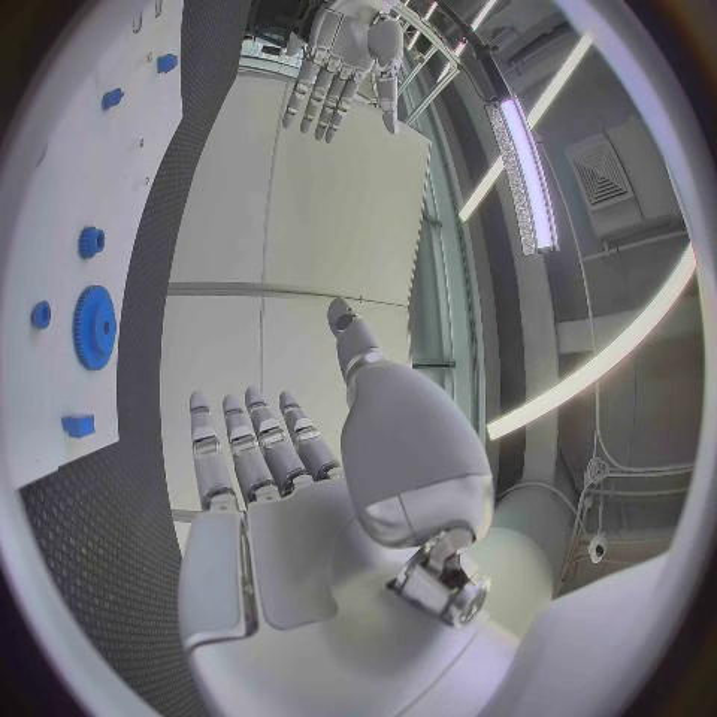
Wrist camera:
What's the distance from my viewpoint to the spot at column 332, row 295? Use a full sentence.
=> Judging by eye, the spot at column 332, row 295 is 87.4 cm from the camera.
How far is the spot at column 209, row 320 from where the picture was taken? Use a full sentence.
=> Measured from the camera, the spot at column 209, row 320 is 66.3 cm away.
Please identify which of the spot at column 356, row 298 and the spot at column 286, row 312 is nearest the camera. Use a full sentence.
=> The spot at column 356, row 298 and the spot at column 286, row 312 differ in depth, and the closer of them is the spot at column 286, row 312.
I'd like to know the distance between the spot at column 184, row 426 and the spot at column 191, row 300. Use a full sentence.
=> Taking depth into account, the spot at column 184, row 426 and the spot at column 191, row 300 are 39.0 cm apart.
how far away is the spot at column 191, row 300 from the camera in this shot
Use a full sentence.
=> The z-distance from the camera to the spot at column 191, row 300 is 63.2 cm.
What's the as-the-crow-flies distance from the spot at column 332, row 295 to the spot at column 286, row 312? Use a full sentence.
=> The Euclidean distance from the spot at column 332, row 295 to the spot at column 286, row 312 measures 21.5 cm.
